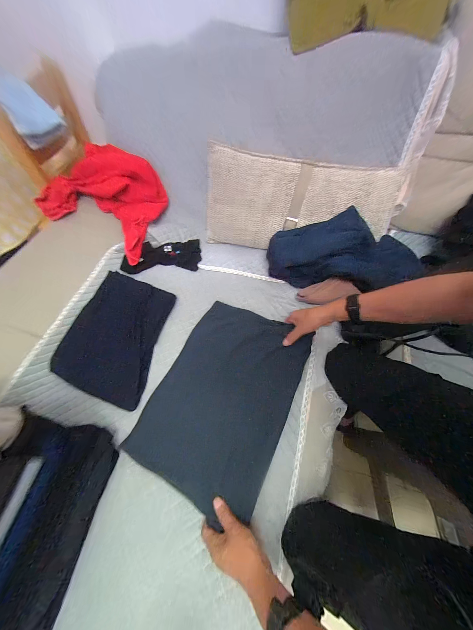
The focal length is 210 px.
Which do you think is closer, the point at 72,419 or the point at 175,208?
the point at 72,419

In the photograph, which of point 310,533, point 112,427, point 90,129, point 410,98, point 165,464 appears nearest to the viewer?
point 310,533

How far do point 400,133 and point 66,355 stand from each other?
4.182 feet

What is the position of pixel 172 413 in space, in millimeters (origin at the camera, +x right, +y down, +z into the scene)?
(-162, 250, 520)

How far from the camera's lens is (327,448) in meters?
0.494

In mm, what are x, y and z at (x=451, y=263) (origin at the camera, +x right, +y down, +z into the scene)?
(606, -146, 579)

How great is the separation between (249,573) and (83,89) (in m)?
1.507

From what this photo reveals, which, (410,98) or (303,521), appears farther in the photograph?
(410,98)

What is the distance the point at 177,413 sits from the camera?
518mm

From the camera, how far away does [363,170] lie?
2.069 feet

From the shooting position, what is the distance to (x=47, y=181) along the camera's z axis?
839 millimetres

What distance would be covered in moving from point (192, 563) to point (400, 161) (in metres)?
1.158

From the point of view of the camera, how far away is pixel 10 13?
69.6cm

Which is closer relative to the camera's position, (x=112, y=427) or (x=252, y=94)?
(x=112, y=427)

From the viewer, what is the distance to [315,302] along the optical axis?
2.049ft

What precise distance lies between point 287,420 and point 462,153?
0.937 m

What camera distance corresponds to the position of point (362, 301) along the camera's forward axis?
433mm

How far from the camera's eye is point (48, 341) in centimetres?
63.8

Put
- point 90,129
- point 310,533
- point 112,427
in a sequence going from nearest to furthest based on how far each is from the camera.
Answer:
point 310,533 → point 112,427 → point 90,129

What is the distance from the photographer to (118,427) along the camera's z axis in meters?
0.527

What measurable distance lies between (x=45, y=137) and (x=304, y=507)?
140.8 centimetres

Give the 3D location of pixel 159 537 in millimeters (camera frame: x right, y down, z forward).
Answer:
(-163, 470, 434)

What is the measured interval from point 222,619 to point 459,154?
4.193 feet
